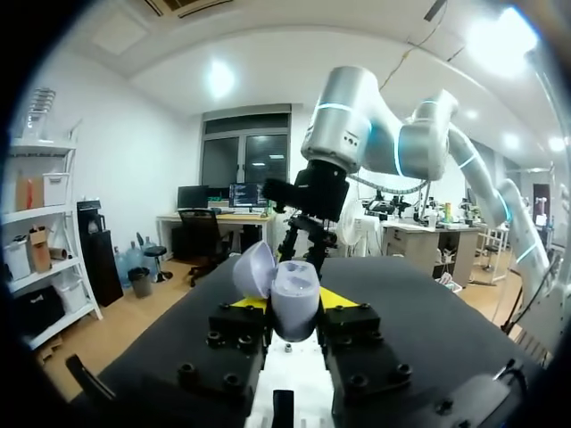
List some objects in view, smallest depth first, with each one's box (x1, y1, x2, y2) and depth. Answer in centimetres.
white electric fan: [335, 198, 380, 257]; 120.2 cm
black trash can: [128, 268, 153, 299]; 131.8 cm
black office chair: [178, 209, 233, 287]; 174.4 cm
black stool: [144, 246, 173, 283]; 174.9 cm
computer monitor: [228, 183, 267, 208]; 241.2 cm
computer monitor: [177, 185, 208, 210]; 249.8 cm
computer monitor: [208, 186, 229, 201]; 305.6 cm

